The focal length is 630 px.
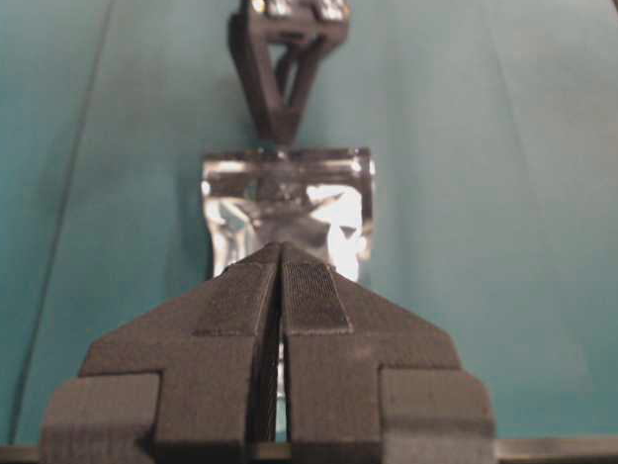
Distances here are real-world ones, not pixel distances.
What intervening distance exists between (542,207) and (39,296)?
1.144 ft

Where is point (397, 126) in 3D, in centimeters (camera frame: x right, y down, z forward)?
(6.9, -8.3, 49.3)

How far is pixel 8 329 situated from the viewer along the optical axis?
1.250 ft

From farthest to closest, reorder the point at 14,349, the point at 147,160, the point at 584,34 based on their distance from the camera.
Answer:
the point at 584,34
the point at 147,160
the point at 14,349

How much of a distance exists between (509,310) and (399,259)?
0.077m

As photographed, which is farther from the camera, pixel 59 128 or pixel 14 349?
pixel 59 128

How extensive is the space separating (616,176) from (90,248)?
383 millimetres

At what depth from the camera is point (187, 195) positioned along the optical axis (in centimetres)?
44.5

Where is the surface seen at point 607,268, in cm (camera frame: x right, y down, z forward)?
(20.1, 2.5, 42.6)

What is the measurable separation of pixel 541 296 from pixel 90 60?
397 millimetres

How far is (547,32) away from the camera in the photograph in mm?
567

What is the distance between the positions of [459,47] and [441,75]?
4.2cm

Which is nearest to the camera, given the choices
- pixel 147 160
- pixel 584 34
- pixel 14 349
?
pixel 14 349

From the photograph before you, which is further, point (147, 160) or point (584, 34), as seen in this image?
point (584, 34)

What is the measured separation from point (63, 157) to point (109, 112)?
5.4 cm

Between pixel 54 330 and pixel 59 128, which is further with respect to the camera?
pixel 59 128

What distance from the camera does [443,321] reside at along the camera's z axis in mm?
399

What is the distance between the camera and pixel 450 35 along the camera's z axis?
559mm

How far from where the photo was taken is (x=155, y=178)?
0.452 metres

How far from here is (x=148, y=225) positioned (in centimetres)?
43.0

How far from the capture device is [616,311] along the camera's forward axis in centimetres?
40.7

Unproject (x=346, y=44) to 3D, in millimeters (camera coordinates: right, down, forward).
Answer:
(33, -163, 545)

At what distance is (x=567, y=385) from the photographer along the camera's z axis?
377 millimetres
